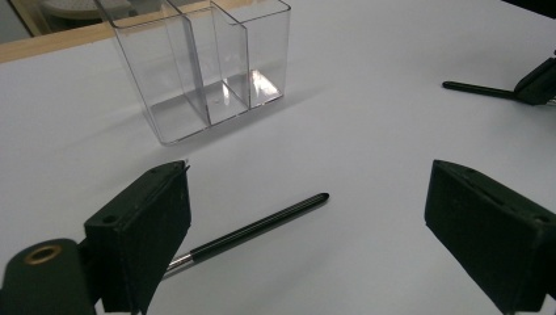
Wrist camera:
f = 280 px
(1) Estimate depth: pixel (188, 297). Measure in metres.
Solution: 0.164
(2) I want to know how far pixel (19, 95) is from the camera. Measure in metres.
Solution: 0.274
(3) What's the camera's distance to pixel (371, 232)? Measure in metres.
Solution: 0.194
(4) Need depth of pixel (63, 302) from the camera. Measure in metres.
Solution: 0.047
